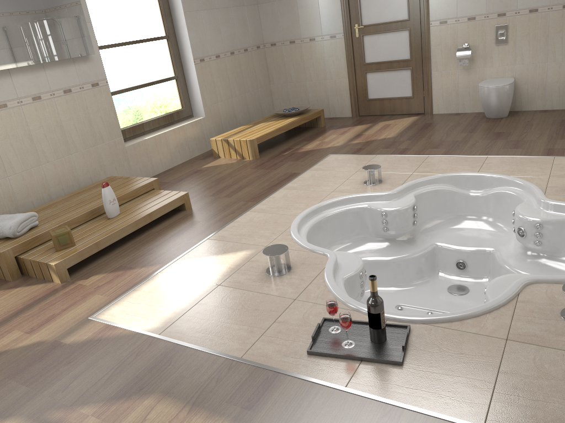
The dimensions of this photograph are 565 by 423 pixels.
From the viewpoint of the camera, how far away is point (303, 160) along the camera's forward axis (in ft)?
16.2

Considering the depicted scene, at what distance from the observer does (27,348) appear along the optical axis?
2.46 m

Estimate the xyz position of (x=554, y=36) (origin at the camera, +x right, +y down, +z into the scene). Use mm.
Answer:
(2796, -1803, 5035)

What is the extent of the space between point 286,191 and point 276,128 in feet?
5.26

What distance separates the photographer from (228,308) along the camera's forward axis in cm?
253

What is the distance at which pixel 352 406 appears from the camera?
178 centimetres

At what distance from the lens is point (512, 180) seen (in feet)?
11.7

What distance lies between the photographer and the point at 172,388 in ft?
6.63

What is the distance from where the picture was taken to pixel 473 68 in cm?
554

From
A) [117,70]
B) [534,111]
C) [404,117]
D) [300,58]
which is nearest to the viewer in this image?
[117,70]

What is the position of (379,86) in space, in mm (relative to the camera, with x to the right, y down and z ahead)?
(1230, -1594, 6213)

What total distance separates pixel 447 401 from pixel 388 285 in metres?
1.93

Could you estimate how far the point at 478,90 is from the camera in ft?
18.4

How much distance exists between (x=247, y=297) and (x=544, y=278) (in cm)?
146

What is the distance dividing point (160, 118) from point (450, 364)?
14.5 ft

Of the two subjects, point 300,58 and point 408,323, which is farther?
point 300,58

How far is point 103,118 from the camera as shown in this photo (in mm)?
4637

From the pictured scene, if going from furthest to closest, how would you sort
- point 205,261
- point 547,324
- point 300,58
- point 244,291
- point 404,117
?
point 300,58 → point 404,117 → point 205,261 → point 244,291 → point 547,324

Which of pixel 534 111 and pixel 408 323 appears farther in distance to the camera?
pixel 534 111

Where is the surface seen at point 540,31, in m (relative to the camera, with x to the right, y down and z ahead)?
(2.68, -1.87, 5.08)

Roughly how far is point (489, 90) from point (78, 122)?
4.07 m

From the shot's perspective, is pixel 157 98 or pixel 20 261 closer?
pixel 20 261

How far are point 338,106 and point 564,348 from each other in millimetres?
5080
